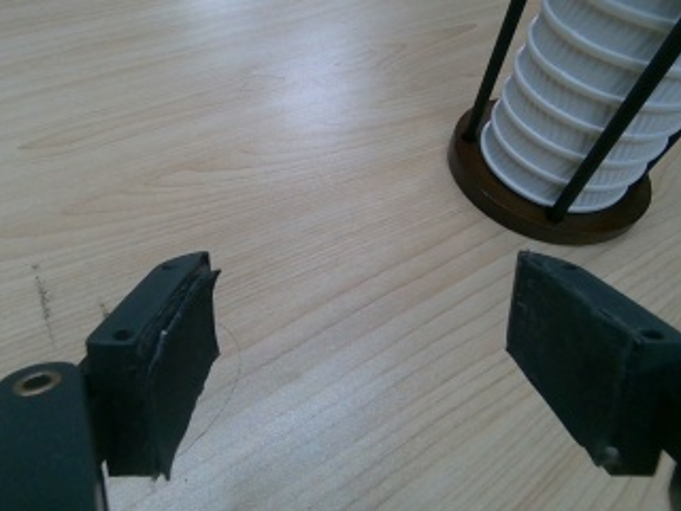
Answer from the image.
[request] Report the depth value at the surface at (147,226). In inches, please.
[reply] 8.4 inches
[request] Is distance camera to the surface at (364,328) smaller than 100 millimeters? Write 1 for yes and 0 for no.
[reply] 0
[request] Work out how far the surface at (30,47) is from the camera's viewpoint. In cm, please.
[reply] 28.4 centimeters
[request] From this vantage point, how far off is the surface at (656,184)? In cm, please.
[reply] 27.3 centimeters
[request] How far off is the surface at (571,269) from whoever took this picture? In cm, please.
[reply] 9.0 centimeters
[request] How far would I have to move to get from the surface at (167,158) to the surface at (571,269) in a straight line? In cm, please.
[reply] 20.9 centimeters
